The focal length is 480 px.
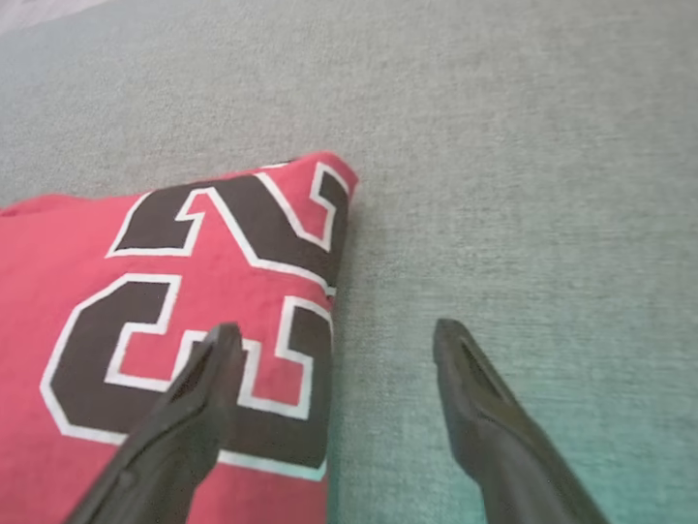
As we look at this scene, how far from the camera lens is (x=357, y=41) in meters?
0.224

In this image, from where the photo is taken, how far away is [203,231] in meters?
0.134

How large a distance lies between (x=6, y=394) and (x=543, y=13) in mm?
233

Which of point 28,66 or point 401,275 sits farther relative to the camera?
point 28,66

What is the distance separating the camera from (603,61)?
0.179m

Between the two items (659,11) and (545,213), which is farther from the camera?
(659,11)

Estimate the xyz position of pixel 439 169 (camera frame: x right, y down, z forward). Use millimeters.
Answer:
(31, -32, 168)

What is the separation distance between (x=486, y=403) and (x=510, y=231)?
79 mm

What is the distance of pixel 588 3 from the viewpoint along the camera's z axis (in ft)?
0.660

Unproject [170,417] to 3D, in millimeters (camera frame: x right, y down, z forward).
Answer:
(-30, 26, 78)

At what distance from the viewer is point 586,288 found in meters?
0.134

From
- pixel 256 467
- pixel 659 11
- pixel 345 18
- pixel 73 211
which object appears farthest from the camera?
pixel 345 18

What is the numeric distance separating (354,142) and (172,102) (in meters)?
0.105

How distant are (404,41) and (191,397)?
18.6 cm

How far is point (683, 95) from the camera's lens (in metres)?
0.162

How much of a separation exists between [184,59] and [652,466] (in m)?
0.266

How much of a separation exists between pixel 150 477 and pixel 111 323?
0.216 ft

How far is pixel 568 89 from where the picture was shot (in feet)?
0.571

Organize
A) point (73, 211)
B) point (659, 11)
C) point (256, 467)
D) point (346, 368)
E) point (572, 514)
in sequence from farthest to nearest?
point (659, 11) > point (73, 211) > point (346, 368) > point (256, 467) > point (572, 514)

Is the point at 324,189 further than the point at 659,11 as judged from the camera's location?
No

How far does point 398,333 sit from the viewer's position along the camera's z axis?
13.9 cm

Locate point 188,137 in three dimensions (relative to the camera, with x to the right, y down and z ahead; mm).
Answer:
(-71, -55, 214)

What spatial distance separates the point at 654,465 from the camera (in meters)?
0.109
